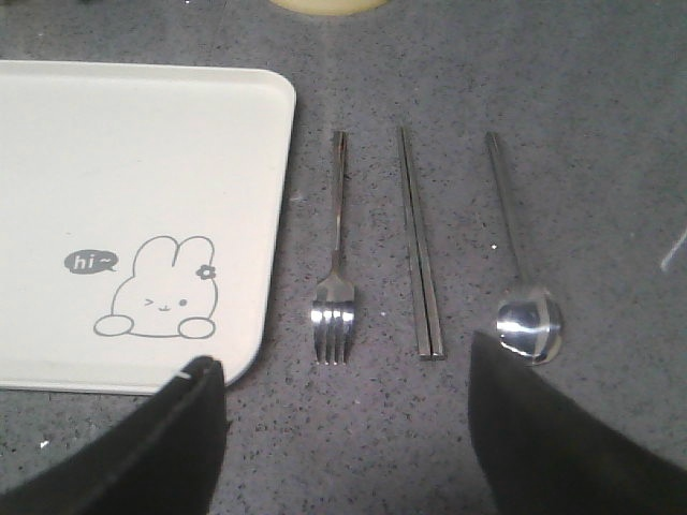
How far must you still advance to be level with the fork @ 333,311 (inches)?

The forward distance from the fingertips along the tool axis to the fork @ 333,311 is 7 in.

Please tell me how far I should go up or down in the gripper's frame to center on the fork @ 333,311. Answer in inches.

The up/down move of the end effector in its own frame that lines it up with the fork @ 333,311 is 3 in down.

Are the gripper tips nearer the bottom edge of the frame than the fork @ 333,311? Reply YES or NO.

YES.

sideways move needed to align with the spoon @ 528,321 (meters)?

Lining my fingers up with the spoon @ 528,321 takes a sideways move of 0.10 m to the right.

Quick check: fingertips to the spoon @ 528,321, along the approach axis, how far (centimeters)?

The remaining forward travel before the fingers are even with the spoon @ 528,321 is 17 cm.

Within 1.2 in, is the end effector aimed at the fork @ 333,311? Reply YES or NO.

NO

